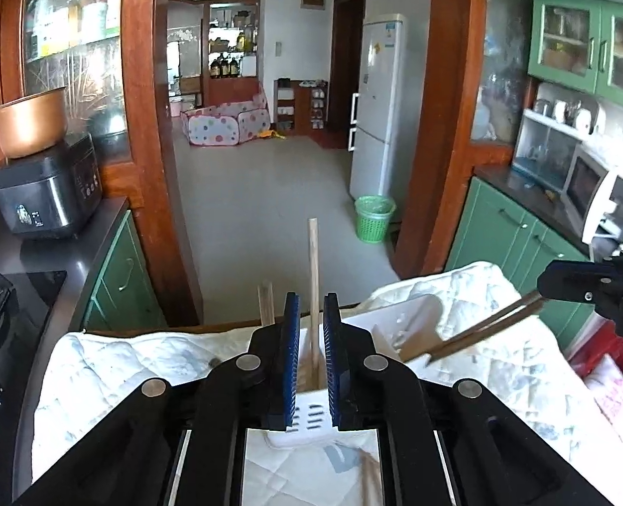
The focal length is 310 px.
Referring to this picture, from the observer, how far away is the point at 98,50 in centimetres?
58.6

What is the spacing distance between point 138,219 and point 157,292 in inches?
12.57

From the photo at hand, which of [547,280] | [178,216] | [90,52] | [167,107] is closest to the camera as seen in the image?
[547,280]

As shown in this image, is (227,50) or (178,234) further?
(227,50)

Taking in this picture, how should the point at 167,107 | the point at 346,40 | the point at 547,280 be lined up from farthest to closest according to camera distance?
the point at 346,40 → the point at 167,107 → the point at 547,280

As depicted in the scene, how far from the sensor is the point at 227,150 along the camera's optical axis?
136.42 inches

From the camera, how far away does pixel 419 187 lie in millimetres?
1398

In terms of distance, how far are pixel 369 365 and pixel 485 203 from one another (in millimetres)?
1305

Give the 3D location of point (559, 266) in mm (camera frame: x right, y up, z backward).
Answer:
(157, -13, -148)

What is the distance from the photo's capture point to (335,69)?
3661mm

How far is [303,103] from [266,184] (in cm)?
187.0

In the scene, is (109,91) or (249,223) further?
(249,223)

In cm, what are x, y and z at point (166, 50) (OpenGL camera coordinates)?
(-50.3, 68.2, -79.9)

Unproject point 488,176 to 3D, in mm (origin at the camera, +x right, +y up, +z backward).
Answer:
(754, 308, -1119)

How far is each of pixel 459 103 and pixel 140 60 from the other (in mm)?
1130

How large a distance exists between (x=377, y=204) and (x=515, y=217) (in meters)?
1.069

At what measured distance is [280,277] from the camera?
1741 mm

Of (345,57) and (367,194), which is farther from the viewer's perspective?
(345,57)

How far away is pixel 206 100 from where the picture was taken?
4.039m

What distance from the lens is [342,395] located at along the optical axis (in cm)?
7.2

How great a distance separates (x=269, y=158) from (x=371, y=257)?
1914 mm

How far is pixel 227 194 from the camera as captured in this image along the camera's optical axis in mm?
2526

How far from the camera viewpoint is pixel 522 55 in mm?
945
